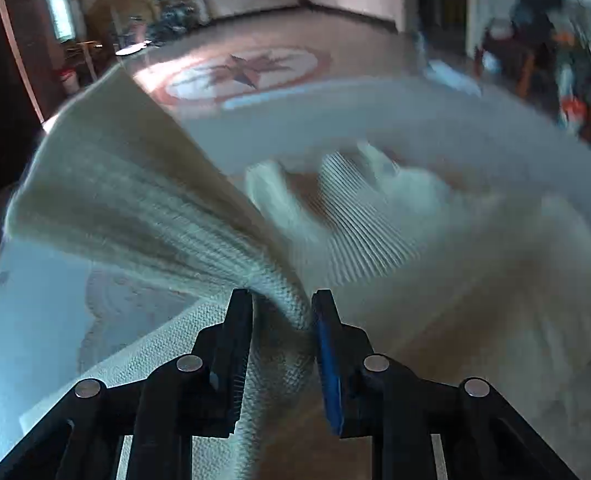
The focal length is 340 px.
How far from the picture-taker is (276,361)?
0.364ft

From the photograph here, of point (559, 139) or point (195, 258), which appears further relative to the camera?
point (559, 139)

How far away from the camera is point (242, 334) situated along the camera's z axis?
3.59 inches

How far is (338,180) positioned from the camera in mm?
311

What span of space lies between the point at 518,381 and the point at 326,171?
24.7 centimetres

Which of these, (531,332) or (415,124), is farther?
(415,124)

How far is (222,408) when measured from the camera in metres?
0.070

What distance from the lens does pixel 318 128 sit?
391 mm

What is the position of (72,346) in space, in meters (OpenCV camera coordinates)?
(-0.164, 0.084, 0.204)

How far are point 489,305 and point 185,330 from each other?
0.207m

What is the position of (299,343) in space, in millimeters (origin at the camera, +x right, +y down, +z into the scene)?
(2, 35, 111)

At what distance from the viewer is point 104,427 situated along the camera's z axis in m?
0.058

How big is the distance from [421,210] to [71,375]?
0.306 m

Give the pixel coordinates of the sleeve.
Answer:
[140, 178]

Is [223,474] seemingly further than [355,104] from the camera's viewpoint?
No

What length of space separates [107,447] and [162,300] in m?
0.189

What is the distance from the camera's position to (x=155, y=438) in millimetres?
53

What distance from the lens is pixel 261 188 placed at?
309 mm
